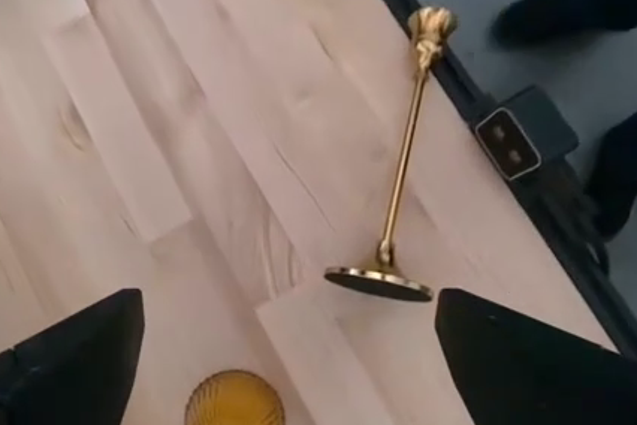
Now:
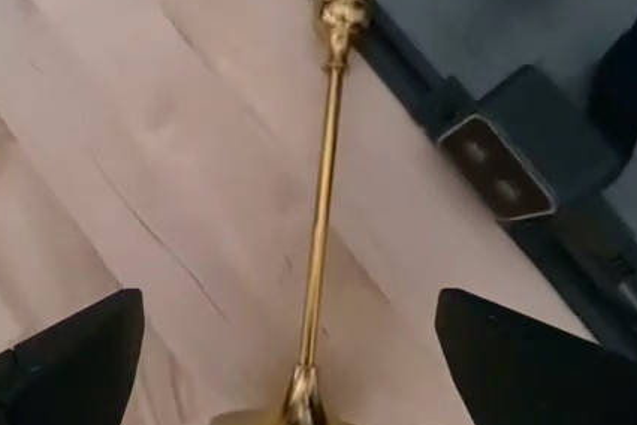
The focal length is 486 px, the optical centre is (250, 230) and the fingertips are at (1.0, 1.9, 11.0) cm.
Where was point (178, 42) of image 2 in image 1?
[319, 50]
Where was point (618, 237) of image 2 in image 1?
[576, 190]
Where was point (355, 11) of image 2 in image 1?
[436, 46]
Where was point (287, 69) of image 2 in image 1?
[388, 77]
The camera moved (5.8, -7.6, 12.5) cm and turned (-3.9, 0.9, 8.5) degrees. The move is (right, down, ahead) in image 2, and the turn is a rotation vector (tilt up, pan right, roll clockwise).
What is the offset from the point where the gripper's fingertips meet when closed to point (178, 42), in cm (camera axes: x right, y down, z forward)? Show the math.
Match in image 1: (319, 50)
Lens distortion: small
Corrected for the turn = (319, 50) rotated by (3.9, -0.9, -8.5) degrees = (283, 4)
Shift in x = 283 - 178 = 105 px
Pixels from centre = 283 - 250 = 33 px
Depth = (focal length * move right - pixels from centre * move ahead) / shift = (486 * 5.8 - 33 * 12.5) / 105 = (2818.8 - 412.5) / 105 = 2406.3 / 105 = 22.9 cm
Right of the camera = (x - centre x) * depth / focal length = (178 - 250) * 22.9 / 486 = -3.4 cm
Down from the camera = (y - centre y) * depth / focal length = (42 - 230) * 22.9 / 486 = -8.9 cm
From the fingertips = (right, down, depth) - fingertips = (-3.4, -8.9, 22.9) - (1.0, 1.9, 11.0) = (-4.4, -10.8, 11.9) cm
Is that point where the fingertips would close? no
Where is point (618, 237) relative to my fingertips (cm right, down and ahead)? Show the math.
Match in image 1: (576, 190)
Lens distortion: small
Corrected for the turn = (576, 190) rotated by (3.9, -0.9, -8.5) degrees = (557, 110)
Shift in y = 110 - 237 = -127 px
Pixels from centre = 110 - 230 = -120 px
Depth = (focal length * move down - pixels from centre * move ahead) / shift = (486 * (-7.6) - (-120) * 12.5) / (-127) = (-3693.6 - (-1500)) / (-127) = -2193.6 / (-127) = 17.3 cm
Right of the camera ~ 13.3 cm
Down from the camera ~ 0.2 cm
From the fingertips = (right, down, depth) - fingertips = (13.3, 0.2, 17.3) - (1.0, 1.9, 11.0) = (12.3, -1.7, 6.3) cm
Is that point where the fingertips would close? no
